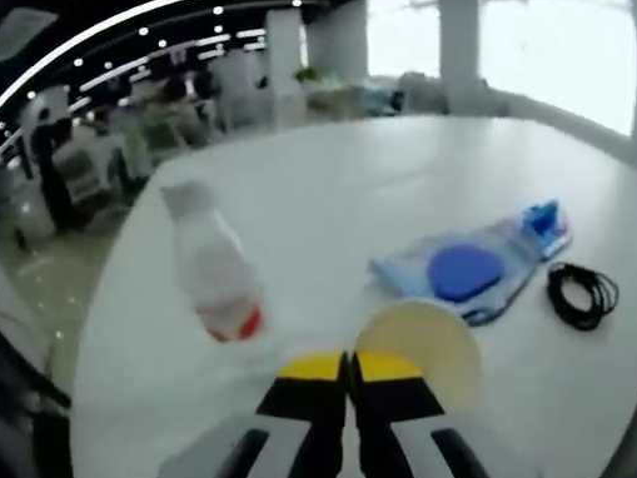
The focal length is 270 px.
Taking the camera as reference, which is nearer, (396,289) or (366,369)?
(366,369)

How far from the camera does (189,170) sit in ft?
2.300

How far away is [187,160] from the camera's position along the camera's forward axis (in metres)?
0.805

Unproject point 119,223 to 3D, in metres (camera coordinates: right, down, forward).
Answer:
(-2.010, -0.156, 2.116)

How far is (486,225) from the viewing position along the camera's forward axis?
36.4 cm

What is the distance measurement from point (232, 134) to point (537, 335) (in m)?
2.248

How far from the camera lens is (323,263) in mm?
330

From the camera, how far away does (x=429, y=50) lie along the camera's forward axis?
264.9 centimetres

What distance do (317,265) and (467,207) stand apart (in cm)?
28.9

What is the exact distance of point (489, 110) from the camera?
4.652ft

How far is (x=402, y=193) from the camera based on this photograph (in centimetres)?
46.8

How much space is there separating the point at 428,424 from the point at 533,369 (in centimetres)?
21.7

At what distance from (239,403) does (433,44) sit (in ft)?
12.724

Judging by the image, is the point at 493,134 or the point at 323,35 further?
the point at 323,35

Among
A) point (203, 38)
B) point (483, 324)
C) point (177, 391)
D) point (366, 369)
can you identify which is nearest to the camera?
point (366, 369)

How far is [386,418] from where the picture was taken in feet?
0.205

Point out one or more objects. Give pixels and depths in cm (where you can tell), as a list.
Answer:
- bottle (218, 279): 14.5 cm
- paper cup (423, 344): 10.7 cm
- black cable (581, 295)

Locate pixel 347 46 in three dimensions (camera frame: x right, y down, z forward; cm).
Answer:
(44.9, -365.5, 408.2)
